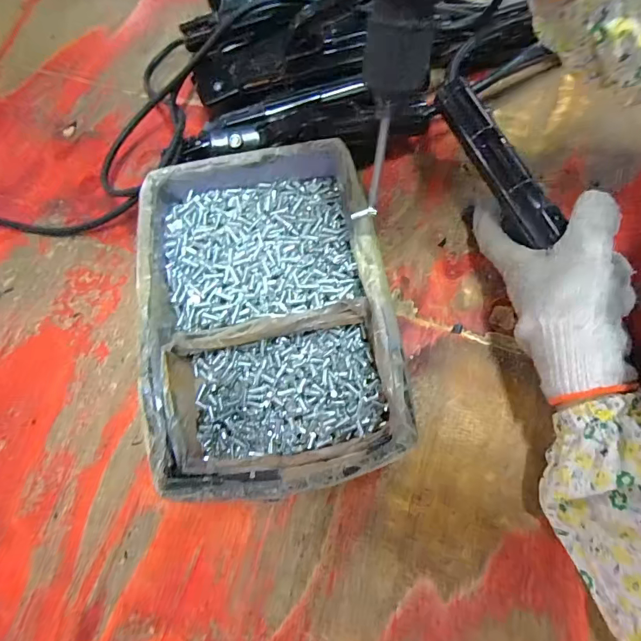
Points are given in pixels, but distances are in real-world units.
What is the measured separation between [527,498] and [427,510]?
0.071 meters

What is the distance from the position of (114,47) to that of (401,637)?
0.644 metres

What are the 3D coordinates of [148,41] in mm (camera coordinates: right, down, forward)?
(-201, -326, 461)

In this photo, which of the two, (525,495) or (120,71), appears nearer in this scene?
(525,495)

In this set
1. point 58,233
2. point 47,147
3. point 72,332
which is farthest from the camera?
point 47,147

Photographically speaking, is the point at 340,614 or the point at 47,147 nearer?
the point at 340,614

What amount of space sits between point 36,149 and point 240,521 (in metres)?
0.431

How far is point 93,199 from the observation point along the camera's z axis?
0.393m

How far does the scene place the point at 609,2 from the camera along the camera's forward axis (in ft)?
0.606

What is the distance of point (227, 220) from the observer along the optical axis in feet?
1.091

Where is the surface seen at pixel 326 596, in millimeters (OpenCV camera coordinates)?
(4, 187, 267)

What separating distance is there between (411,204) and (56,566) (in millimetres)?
406

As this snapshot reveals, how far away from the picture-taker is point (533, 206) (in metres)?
0.292

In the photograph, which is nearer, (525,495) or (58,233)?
(525,495)

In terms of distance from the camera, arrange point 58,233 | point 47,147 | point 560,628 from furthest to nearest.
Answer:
1. point 47,147
2. point 58,233
3. point 560,628

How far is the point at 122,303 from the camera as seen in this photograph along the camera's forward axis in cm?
35.2

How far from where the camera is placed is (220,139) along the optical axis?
1.096 ft

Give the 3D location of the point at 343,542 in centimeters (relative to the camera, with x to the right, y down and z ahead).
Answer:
(1.6, 15.8, 28.0)

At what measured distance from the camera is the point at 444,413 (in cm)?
30.3

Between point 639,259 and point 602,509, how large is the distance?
0.740ft

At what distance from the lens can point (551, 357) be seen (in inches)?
10.05

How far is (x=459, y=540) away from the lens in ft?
0.901

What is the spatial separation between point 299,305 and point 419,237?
0.431 ft
